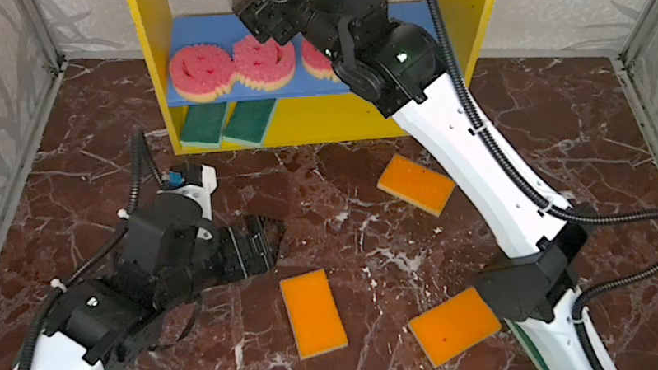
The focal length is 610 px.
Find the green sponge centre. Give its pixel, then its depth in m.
(248, 126), 1.095 m
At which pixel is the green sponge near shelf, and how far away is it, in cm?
(203, 122), 109.7 cm
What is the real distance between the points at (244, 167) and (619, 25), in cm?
80.6
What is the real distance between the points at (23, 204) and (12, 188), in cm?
9.7
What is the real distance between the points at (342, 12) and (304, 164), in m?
0.53
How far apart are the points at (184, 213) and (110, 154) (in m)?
0.56
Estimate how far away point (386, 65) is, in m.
0.56
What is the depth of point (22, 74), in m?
1.19
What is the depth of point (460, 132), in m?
0.56
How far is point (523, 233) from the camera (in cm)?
54.9
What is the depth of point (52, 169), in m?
1.07
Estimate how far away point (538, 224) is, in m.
0.55
